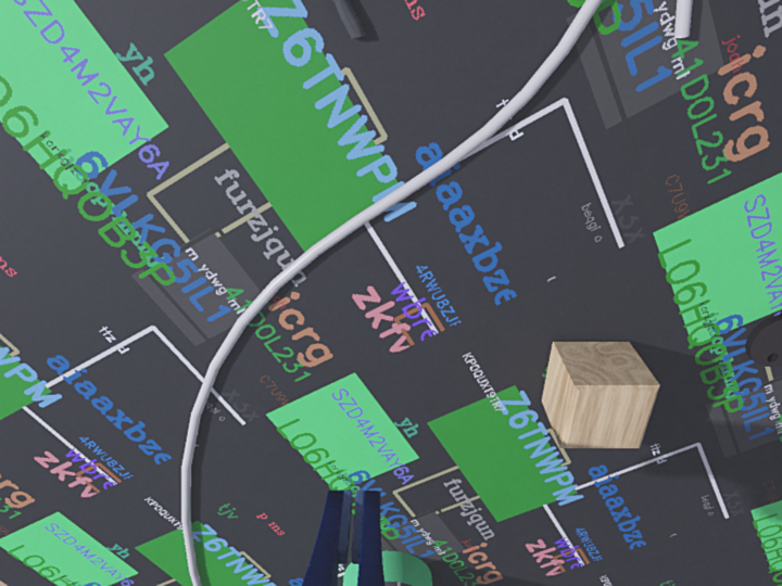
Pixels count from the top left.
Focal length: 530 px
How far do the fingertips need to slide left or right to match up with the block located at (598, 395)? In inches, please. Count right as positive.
+3.0
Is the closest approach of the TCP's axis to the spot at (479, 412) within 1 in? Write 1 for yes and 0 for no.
0
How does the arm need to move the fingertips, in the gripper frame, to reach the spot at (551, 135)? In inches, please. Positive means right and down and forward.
[+2.2, -3.2, +2.4]
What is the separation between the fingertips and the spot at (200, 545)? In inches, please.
5.7
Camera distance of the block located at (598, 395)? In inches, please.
6.6
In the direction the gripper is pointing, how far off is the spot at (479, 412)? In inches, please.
2.4
